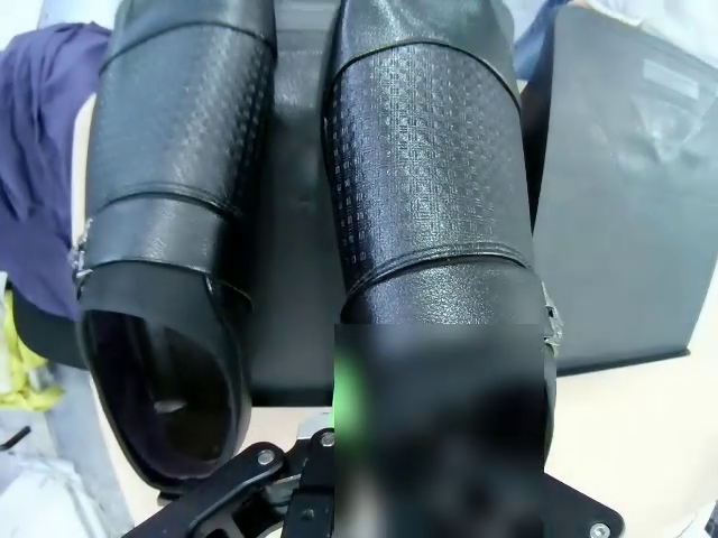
Question: The low black tray stand @ (x=293, y=280) is how far from the camera? [mm]
Answer: It's 216 mm away.

Question: Compute the depth of the surface at (x=432, y=299) in camera coordinates. [mm]
Answer: Depth: 108 mm.

Question: Could you estimate how far the black leather slip-on shoe @ (x=426, y=179) is from the camera? [mm]
Answer: The camera is 117 mm from the black leather slip-on shoe @ (x=426, y=179).

Question: I'm wondering how far the low black tray stand @ (x=293, y=280) is from the black leather slip-on shoe @ (x=426, y=179). [mm]
Answer: Straight line: 118 mm.

Question: Let me check the distance from the surface at (x=190, y=104) to the surface at (x=425, y=472). [mm]
Answer: That's roughly 151 mm.

Question: What's the depth to the surface at (x=537, y=267)? [mm]
Answer: Approximately 236 mm.

